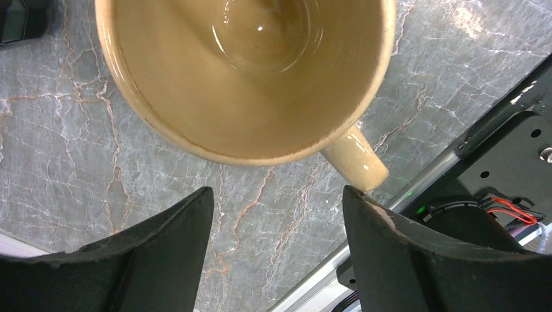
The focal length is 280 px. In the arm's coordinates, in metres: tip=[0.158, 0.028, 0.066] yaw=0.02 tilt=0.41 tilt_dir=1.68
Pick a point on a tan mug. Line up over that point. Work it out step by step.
Tan mug: at (248, 76)
Spot straight below the gripper: (280, 144)
Gap right in the image ≈ -0.017 m
Gap up in the image ≈ 0.053 m
Image right, in the arm's axes = (cos(yaw), sin(yaw)) = (cos(0.02), sin(0.02)) = (1.000, 0.020)
Image up, in the arm's axes = (-sin(yaw), cos(yaw)) = (-0.020, 1.000)
Move = gap right · image right + gap up · image up = -0.017 · (1.000, 0.020) + 0.053 · (-0.020, 1.000) = (-0.018, 0.053) m
Target = tip + move = (0.158, 0.028) + (-0.018, 0.053) = (0.140, 0.081) m
Distance to move = √((-0.018)² + 0.053²) = 0.056 m
Lined up before the move (within 0.02 m)? 0.056 ≥ 0.02, so no
